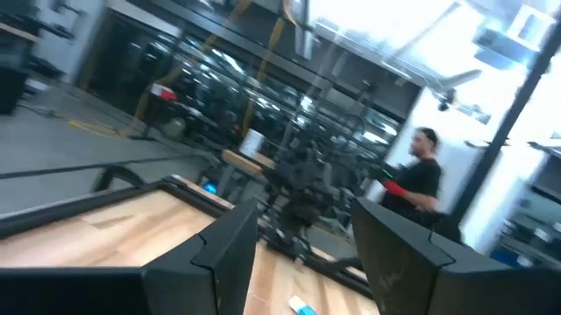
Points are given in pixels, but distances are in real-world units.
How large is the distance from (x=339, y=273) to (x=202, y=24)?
4.732 meters

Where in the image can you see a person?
(422, 178)

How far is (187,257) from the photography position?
6.1 cm

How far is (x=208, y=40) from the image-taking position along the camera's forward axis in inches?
178.86

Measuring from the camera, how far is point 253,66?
456.2 centimetres

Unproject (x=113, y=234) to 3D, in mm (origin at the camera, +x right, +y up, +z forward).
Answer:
(-283, -124, 472)

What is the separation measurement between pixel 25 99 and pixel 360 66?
182.48 inches

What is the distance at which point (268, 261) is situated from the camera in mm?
666

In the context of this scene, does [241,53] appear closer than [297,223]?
No

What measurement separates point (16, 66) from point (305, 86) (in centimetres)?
353.6

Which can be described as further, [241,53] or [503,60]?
[241,53]

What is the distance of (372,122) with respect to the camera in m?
4.594

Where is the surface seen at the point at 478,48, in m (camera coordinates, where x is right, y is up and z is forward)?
(2.255, 1.288, 3.236)

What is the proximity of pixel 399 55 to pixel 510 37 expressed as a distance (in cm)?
134.2

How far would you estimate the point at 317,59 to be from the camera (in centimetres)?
453.9

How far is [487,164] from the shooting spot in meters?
0.708

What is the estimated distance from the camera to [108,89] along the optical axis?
15.139 feet

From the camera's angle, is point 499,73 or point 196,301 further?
point 499,73
